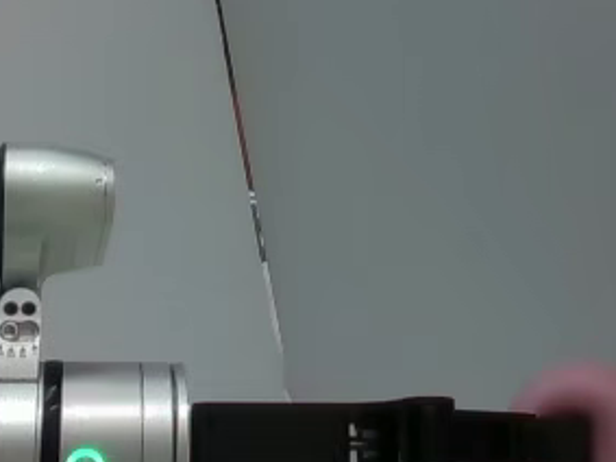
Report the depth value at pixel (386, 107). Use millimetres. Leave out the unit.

800

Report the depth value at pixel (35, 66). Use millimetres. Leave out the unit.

886

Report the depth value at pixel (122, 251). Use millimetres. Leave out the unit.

909

